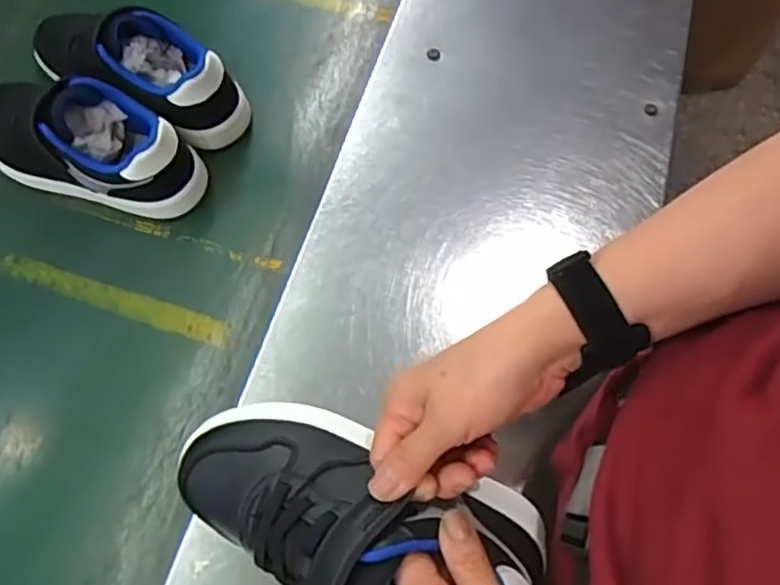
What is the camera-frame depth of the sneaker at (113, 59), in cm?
56.0
